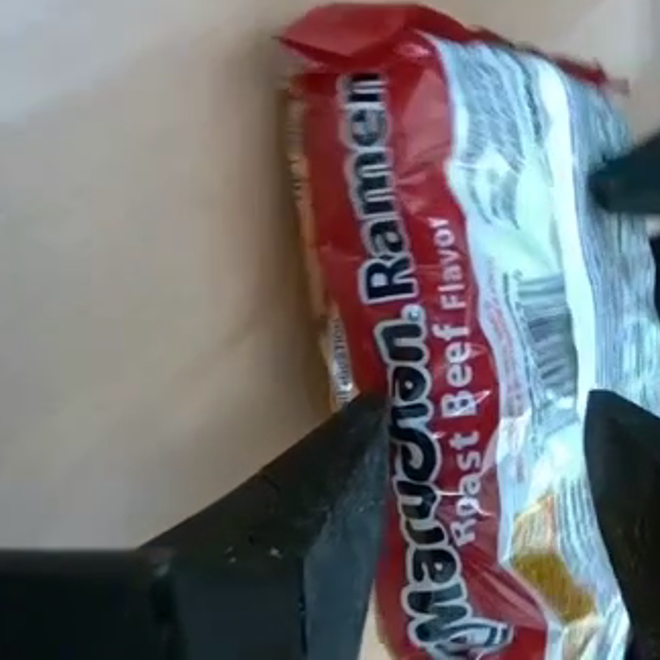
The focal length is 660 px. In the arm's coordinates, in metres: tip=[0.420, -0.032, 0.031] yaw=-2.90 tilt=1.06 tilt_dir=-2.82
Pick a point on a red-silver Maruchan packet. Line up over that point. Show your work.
Red-silver Maruchan packet: pixel (483, 280)
Spot straight below the gripper: (484, 415)
Error right in the image ≈ 0.006 m
Error up in the image ≈ 0.021 m
Image right, in the arm's axes = (cos(yaw), sin(yaw)) = (cos(-2.90), sin(-2.90)) = (-0.971, -0.239)
Image up, in the arm's axes = (-sin(yaw), cos(yaw)) = (0.239, -0.971)
Move = error right · image right + error up · image up = 0.006 · (-0.971, -0.239) + 0.021 · (0.239, -0.971) = (-0.001, -0.022) m
Goal = tip + move = (0.420, -0.032) + (-0.001, -0.022) = (0.419, -0.054) m
Distance to move = √((-0.001)² + (-0.022)²) = 0.022 m
Lined up before the move (within 0.02 m)? 0.022 ≥ 0.02, so no
